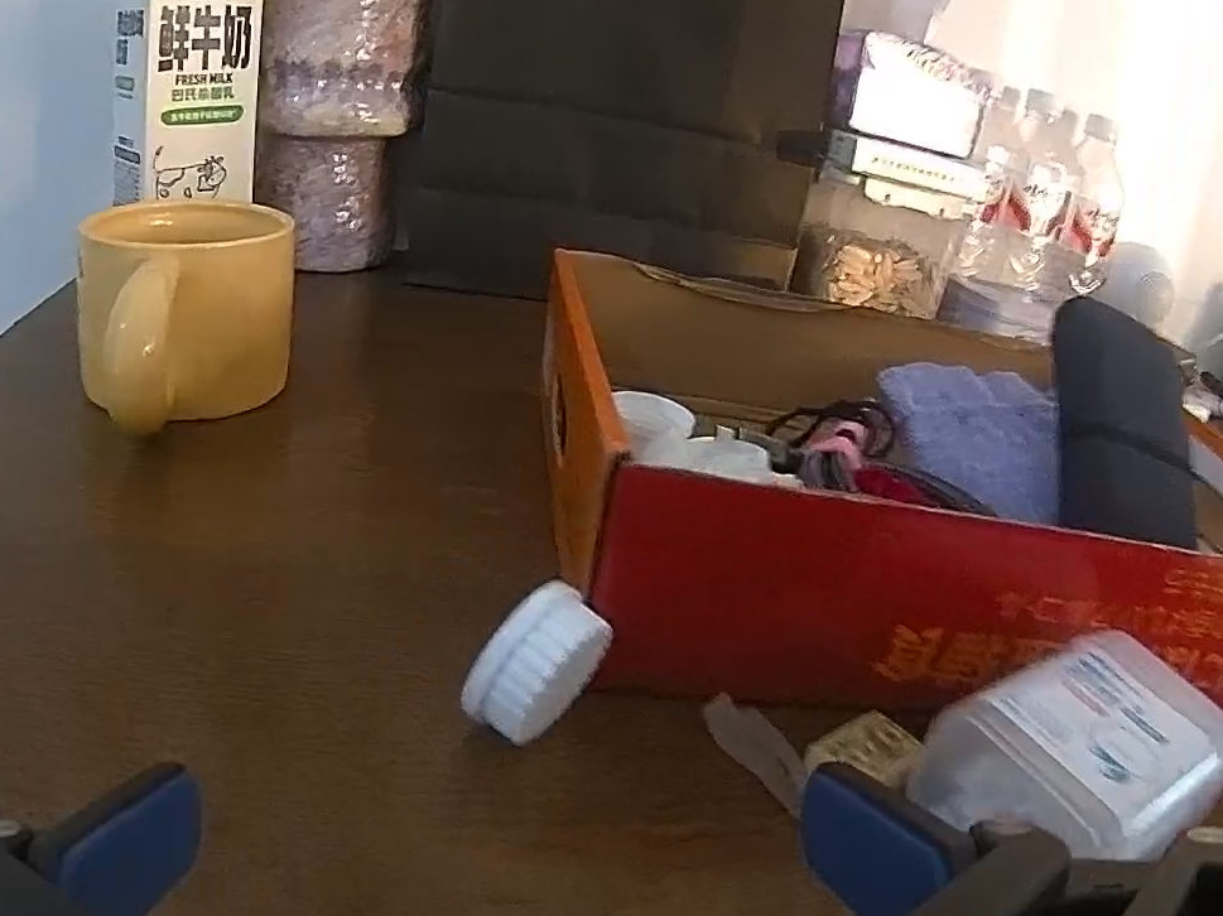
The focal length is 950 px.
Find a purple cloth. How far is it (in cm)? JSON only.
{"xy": [983, 434], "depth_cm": 33.6}
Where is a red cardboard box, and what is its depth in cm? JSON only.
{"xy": [765, 593], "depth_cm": 24.1}
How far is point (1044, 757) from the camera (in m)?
0.19
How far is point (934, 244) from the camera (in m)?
0.59
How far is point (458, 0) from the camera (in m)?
0.51
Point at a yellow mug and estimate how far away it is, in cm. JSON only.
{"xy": [183, 292], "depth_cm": 34.3}
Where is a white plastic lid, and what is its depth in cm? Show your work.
Location: (542, 656)
Endpoints: (484, 724), (588, 607)
Apparent size = √((588 - 484)² + (724 - 607)²) = 157 px
Actual size ≈ 3.8 cm
Depth = focal length · actual size / apparent size = 950 · 3.8 / 157 = 23.0 cm
